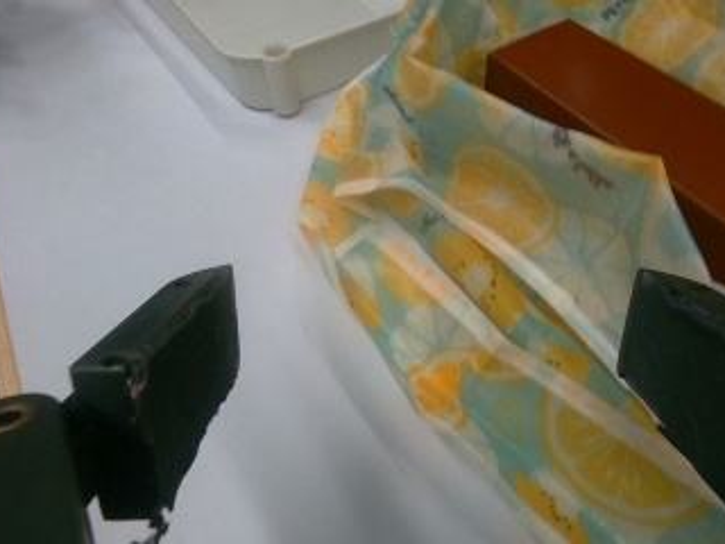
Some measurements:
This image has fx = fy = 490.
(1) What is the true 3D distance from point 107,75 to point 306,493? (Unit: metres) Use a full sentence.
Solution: The estimated distance from point 306,493 to point 107,75 is 0.305 metres.
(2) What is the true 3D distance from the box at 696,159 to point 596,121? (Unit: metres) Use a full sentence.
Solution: The estimated distance from point 596,121 to the box at 696,159 is 0.038 metres.
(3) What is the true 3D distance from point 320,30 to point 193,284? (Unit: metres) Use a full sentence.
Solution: The estimated distance from point 193,284 to point 320,30 is 0.320 metres.
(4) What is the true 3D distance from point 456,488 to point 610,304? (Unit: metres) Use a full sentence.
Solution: The estimated distance from point 610,304 to point 456,488 is 0.081 metres.
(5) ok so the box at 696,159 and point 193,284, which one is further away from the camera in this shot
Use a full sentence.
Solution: For the box at 696,159 versus point 193,284, the deeper object is the box at 696,159.
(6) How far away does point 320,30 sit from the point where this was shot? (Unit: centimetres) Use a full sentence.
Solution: From the lens, point 320,30 is about 35.4 centimetres away.
